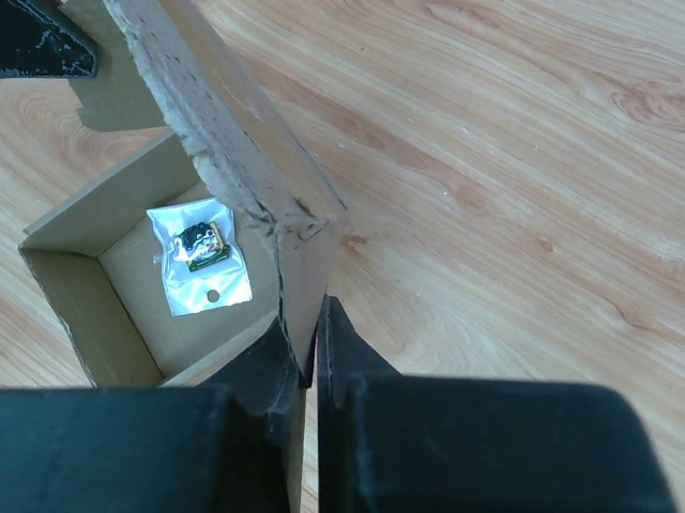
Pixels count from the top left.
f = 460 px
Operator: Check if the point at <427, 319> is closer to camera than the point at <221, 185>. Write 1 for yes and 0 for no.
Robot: 0
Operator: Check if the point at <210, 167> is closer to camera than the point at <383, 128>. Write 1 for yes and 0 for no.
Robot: 1
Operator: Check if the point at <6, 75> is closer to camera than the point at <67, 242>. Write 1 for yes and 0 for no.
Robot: 1
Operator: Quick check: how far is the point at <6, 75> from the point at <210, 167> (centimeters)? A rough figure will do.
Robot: Approx. 11 cm
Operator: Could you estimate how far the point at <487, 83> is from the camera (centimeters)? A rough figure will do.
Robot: Approx. 28 cm
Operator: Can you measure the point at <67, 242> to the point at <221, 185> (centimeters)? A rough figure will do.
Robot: Approx. 21 cm
